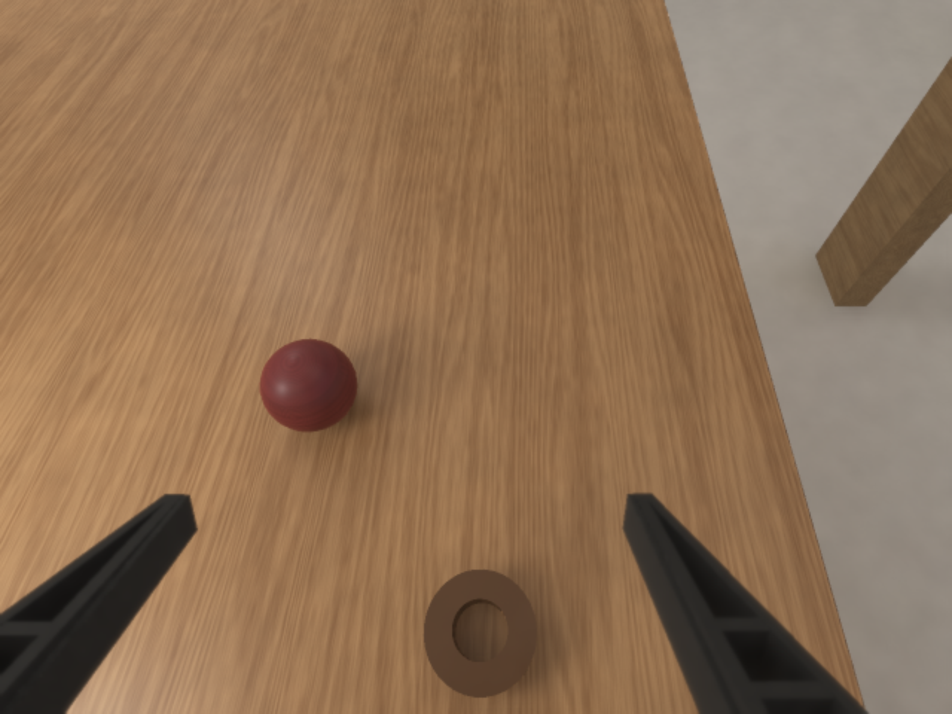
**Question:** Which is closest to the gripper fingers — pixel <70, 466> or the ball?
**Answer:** The ball, it's closer.

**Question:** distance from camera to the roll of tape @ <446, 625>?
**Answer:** Estimated at 29.7 centimetres.

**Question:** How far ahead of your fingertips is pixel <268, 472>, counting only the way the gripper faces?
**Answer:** Roughly 24.6 centimetres ahead of the tips.

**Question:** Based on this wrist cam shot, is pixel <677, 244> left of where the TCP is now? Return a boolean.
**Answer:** False

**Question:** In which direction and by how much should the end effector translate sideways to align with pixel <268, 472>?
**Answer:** About 13.5 centimetres left, I think.

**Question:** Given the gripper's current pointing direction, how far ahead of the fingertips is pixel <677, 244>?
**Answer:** I'd say 38.4 centimetres.

